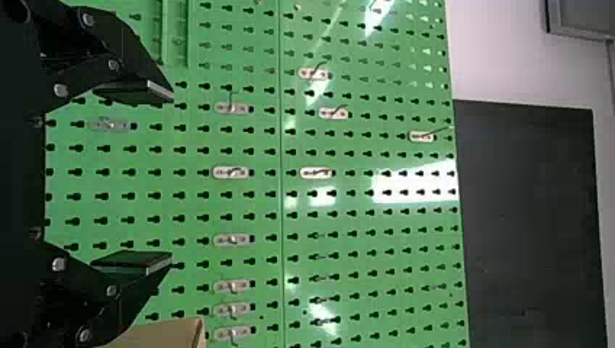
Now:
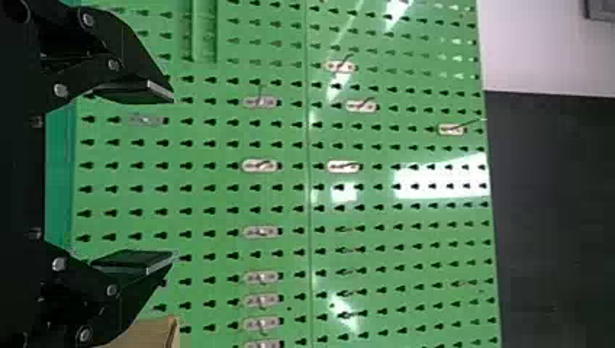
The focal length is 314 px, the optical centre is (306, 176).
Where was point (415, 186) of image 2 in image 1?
[387, 192]
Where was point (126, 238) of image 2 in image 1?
[90, 247]
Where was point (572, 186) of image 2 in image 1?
[536, 191]
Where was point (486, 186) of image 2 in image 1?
[455, 192]
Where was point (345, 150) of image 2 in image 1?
[318, 156]
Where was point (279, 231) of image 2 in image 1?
[251, 238]
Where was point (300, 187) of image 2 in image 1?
[273, 194]
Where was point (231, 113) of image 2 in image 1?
[201, 119]
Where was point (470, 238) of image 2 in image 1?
[440, 243]
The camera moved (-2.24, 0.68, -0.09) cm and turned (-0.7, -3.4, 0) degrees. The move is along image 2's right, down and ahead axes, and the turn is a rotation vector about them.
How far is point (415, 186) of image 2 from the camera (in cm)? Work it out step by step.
Match in image 1: (387, 192)
Lens distortion: small
Without the rotation = (387, 192) rotated by (0.7, 3.4, 0) degrees = (407, 188)
Parallax in x = 407 - 415 = -8 px, too small to triangulate
Estimated depth ≈ 88.7 cm
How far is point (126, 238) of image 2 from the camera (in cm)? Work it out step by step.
Match in image 1: (90, 247)
Lens distortion: small
Without the rotation = (90, 247) rotated by (0.7, 3.4, 0) degrees = (117, 240)
Parallax in x = 117 - 126 = -9 px, too small to triangulate
Estimated depth ≈ 72.7 cm
